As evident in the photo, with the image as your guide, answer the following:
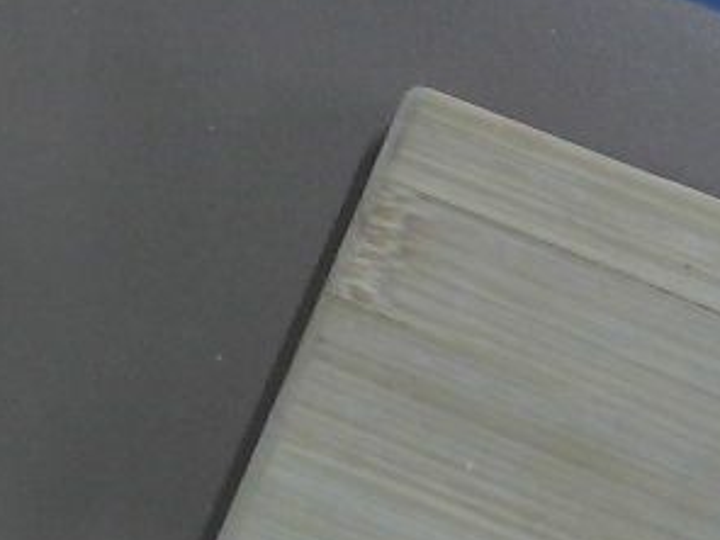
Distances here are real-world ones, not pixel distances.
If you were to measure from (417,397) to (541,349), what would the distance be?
0.077 feet

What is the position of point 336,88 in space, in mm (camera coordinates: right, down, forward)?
(-4, -35, 219)

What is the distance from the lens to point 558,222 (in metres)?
0.20

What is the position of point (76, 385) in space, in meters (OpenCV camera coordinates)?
(-0.053, 0.021, 0.214)

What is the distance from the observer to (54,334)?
21.5cm

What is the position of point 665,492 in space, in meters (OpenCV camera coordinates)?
(0.053, 0.039, 0.194)

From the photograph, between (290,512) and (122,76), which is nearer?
(290,512)

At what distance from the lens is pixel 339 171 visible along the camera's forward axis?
0.22 meters

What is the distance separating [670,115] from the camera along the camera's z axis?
0.22m

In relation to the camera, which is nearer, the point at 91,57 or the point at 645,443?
the point at 645,443

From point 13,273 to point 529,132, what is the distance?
100 millimetres

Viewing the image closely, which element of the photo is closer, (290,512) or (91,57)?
(290,512)

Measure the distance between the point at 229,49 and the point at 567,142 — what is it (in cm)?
6.9

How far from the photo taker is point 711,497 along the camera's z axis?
0.637 feet

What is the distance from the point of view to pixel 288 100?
218mm

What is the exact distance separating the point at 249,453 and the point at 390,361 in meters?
0.03

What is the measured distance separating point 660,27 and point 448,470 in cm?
9.6

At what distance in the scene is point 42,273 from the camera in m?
0.22

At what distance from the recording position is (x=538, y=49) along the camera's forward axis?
0.716ft

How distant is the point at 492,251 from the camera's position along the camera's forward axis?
19.9cm
